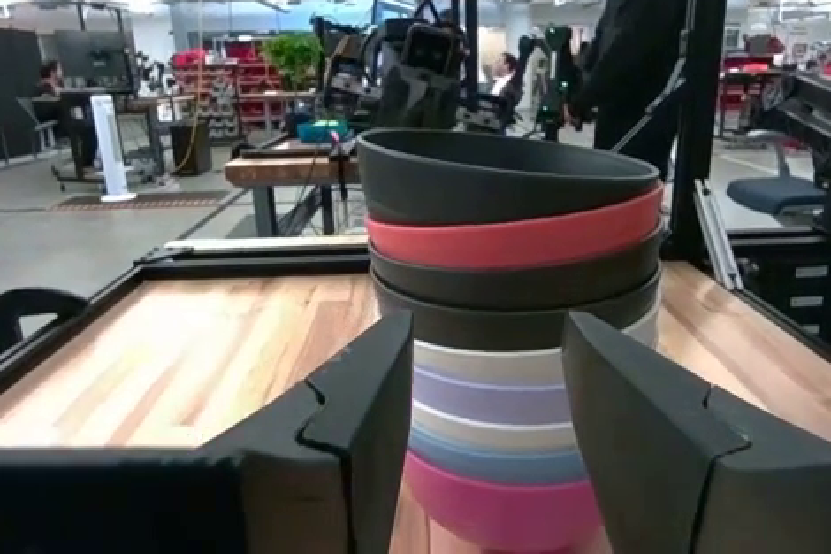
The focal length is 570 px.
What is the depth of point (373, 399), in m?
0.072
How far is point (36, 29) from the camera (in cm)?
556.8
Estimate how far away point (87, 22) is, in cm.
548.6
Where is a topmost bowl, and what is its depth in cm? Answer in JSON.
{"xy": [444, 179], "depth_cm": 23.1}
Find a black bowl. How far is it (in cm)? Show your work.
Position in the image: (577, 282)
Endpoints: (388, 283), (658, 262)
Size in pixels = sqrt((658 - 388)^2 + (283 - 262)^2) = 271 px
True size ≈ 12.5 cm
Distance from the camera = focal length * true size / size in pixels = 570 * 12.5 / 271 = 26.3 cm
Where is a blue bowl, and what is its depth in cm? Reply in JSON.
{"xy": [541, 468], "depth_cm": 26.1}
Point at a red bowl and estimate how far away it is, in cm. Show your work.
Position in the image: (577, 236)
Endpoints: (378, 251), (659, 218)
Size in pixels = sqrt((659 - 378)^2 + (251 - 218)^2) = 283 px
True size ≈ 12.7 cm
Distance from the camera = focal length * true size / size in pixels = 570 * 12.7 / 283 = 25.6 cm
